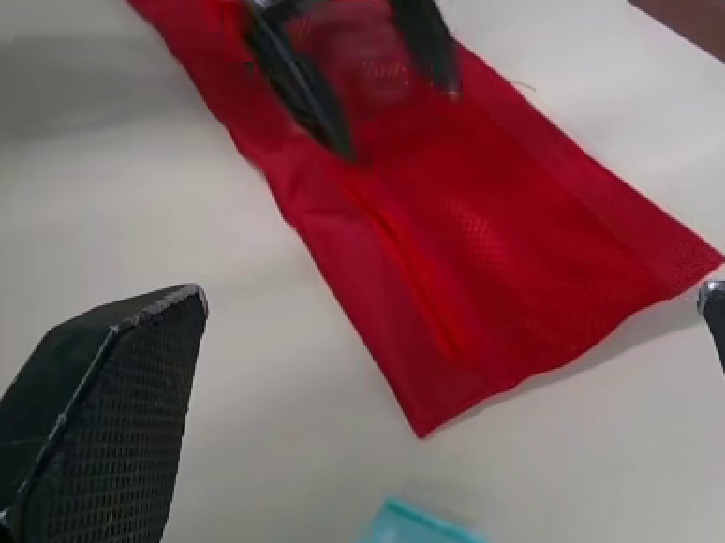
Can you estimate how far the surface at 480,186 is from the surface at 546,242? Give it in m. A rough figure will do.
0.05 metres.

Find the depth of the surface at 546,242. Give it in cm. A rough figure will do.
37 centimetres.

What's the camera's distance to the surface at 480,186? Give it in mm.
398 millimetres.

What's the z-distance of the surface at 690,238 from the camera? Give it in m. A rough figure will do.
0.39 metres.

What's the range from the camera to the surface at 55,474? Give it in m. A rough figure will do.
0.06 metres.

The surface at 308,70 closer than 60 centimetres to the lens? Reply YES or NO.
YES.

